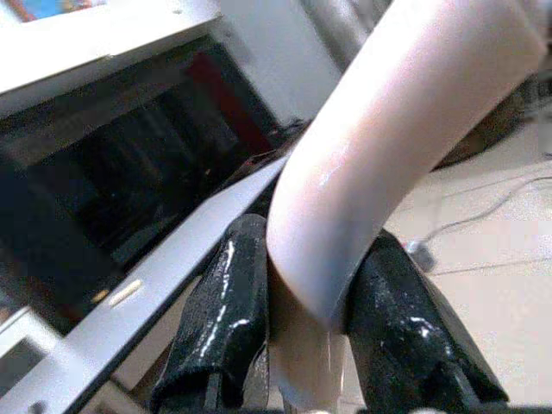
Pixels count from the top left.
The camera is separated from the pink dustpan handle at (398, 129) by 58 millimetres.
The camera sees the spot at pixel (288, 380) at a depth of 82 millimetres.
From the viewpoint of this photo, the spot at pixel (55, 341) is 1100 millimetres away.
